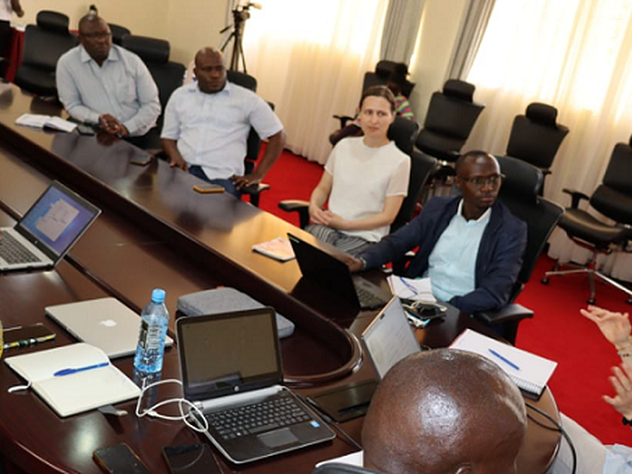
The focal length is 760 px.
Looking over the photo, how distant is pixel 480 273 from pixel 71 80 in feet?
10.7

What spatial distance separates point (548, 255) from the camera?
19.9ft

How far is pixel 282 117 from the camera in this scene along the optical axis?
27.7ft

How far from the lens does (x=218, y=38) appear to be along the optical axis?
29.8ft

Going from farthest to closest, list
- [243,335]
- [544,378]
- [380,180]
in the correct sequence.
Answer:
[380,180], [544,378], [243,335]

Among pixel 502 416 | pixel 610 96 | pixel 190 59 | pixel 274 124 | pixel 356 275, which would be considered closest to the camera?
pixel 502 416

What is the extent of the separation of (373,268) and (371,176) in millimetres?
816

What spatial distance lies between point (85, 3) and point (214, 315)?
329 inches

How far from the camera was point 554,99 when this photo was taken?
607 centimetres

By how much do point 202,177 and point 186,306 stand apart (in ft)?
7.54

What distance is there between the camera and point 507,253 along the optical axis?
311 cm

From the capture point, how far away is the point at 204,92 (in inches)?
178

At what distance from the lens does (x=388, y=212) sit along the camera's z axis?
3.75 m

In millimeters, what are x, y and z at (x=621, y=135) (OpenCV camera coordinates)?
(2260, -749, 5658)

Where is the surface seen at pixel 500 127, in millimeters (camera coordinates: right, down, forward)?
(1563, -930, 6474)

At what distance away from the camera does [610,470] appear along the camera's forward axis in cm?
210

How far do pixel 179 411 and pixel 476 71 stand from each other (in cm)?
549

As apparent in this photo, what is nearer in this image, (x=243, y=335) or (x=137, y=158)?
(x=243, y=335)

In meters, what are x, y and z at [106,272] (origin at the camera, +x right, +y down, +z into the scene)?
(-0.72, 0.12, 2.60)

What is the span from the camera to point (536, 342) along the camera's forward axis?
4.37 m

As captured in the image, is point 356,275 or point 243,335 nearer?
point 243,335

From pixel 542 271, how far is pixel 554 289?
39 centimetres

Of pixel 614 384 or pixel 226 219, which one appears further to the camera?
pixel 226 219
